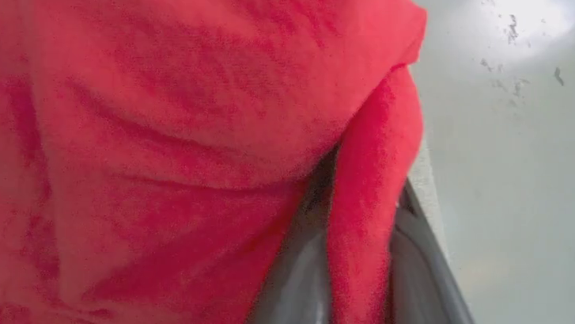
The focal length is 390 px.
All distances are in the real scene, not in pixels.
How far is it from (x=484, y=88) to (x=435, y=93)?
0.17 metres

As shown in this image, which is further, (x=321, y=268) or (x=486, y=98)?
(x=486, y=98)

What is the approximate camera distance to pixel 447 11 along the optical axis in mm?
873

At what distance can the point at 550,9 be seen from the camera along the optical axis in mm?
1084

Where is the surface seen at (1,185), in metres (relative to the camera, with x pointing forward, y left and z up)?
(0.105, 0.070, -0.005)

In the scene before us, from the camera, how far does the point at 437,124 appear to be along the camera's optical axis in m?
0.80

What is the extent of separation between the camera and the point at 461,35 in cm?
87.9

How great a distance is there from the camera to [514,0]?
1006 millimetres

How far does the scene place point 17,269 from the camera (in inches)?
4.40

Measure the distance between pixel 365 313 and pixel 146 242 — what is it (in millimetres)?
55

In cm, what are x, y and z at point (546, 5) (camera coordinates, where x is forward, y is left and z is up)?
(107.3, -80.6, 48.3)

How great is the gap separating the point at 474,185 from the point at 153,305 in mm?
842

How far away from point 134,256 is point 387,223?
0.06 metres

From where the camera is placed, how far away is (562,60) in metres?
1.06

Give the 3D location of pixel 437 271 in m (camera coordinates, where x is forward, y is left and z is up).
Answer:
(0.066, -0.026, -0.019)

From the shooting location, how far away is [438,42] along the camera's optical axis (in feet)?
2.76

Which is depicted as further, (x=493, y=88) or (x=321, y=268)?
(x=493, y=88)

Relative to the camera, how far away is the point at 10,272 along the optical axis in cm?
11.2

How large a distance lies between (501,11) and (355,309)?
1.15 metres

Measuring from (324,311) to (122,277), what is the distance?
5.9 centimetres
